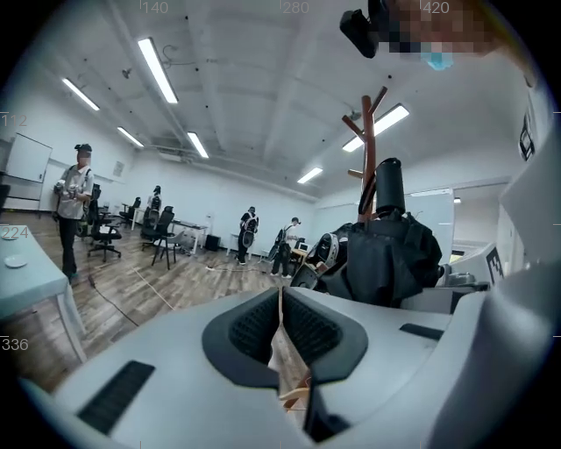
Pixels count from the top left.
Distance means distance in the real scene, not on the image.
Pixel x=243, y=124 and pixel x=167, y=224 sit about 3.49 meters from each other.
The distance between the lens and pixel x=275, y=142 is 3.78 meters.
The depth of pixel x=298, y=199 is 5.45 meters.
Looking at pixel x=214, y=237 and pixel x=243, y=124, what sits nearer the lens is pixel x=243, y=124.
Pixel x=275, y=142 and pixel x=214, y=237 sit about 3.81 meters from each other.
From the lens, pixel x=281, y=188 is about 5.16 meters away.
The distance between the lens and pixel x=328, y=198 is 4.63 meters.
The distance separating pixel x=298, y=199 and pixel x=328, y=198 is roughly 1.28 meters.
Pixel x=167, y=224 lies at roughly 2.94 meters from the camera.
